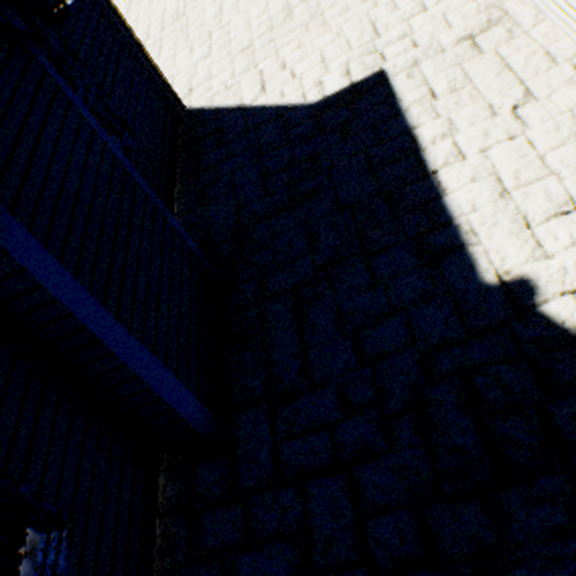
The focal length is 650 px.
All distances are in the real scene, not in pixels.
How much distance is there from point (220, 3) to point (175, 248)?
7.94m

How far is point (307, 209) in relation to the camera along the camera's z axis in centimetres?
703

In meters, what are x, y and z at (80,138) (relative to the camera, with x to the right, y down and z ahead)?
(-1.76, -1.27, 5.20)

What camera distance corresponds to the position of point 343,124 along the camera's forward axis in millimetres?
7718

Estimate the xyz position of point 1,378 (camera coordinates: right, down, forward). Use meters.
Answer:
(-1.94, 0.60, 4.24)

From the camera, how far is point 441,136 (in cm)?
680

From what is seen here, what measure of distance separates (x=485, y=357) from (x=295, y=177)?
3.31 meters

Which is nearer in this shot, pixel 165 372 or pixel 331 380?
pixel 165 372

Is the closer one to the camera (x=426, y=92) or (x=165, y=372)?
(x=165, y=372)

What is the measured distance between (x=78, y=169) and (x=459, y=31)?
5.16 meters

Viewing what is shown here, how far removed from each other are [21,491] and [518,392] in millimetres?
3372

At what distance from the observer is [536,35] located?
23.4 ft

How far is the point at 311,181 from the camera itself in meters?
7.31

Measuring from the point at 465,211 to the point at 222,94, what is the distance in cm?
504

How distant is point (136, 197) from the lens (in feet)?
19.2

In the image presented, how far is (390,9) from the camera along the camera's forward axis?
8.95 meters

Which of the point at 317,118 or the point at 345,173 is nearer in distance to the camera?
the point at 345,173

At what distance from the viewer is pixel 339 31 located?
30.3 ft

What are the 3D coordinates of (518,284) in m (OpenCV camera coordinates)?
(1.74, -0.06, 5.32)

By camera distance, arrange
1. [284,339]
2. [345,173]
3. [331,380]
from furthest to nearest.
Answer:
[345,173], [284,339], [331,380]

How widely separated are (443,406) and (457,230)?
5.62 ft

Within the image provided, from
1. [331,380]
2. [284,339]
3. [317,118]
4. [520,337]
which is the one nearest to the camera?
[520,337]

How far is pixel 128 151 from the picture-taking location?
7.58 m
